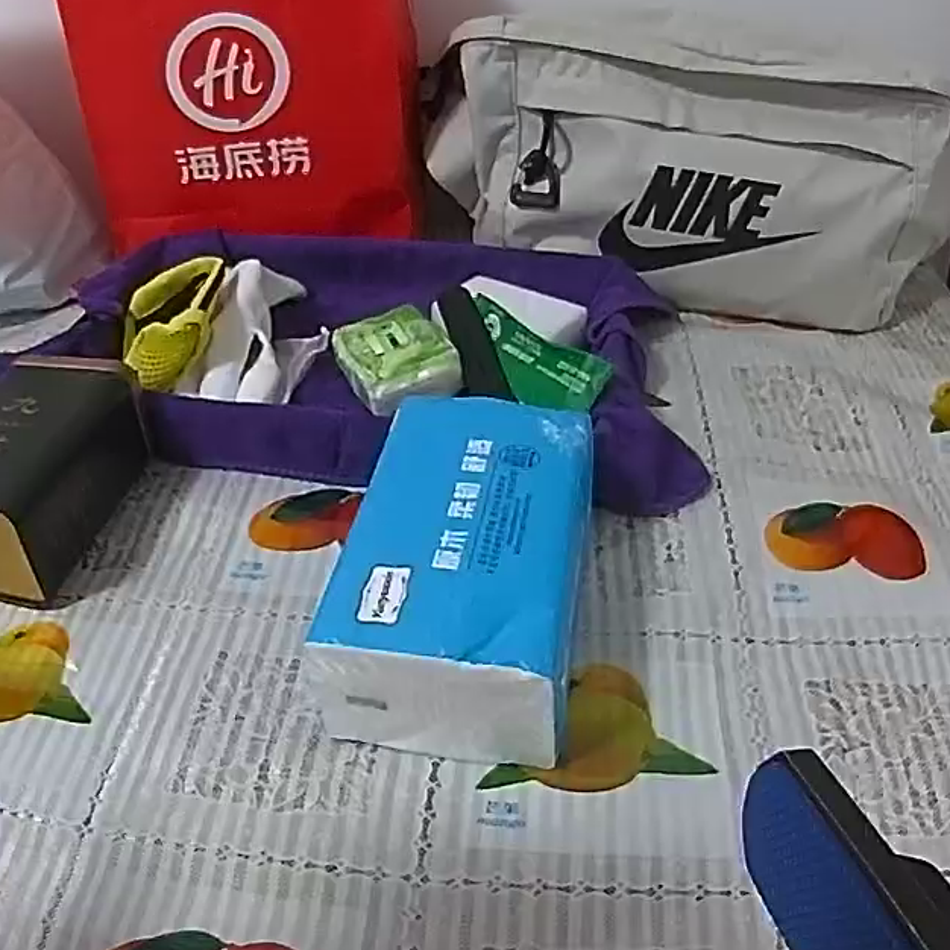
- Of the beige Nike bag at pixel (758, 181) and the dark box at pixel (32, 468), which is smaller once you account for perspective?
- The dark box
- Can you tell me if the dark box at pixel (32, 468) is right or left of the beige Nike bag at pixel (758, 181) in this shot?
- Left
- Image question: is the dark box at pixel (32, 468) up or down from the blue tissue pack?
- Up
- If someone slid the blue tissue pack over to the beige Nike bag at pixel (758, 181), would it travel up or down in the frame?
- Up
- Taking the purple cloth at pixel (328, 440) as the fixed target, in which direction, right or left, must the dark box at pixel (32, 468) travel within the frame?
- Right
